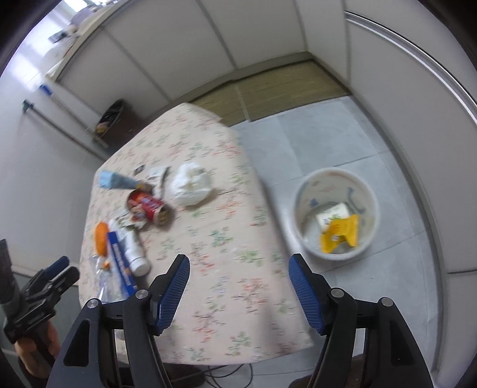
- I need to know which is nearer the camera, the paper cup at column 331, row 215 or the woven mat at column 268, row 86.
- The paper cup.
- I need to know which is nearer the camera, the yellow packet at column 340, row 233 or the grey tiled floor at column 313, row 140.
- The yellow packet.
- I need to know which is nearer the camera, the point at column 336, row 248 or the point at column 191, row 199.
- The point at column 191, row 199.
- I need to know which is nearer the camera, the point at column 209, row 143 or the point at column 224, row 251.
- The point at column 224, row 251.
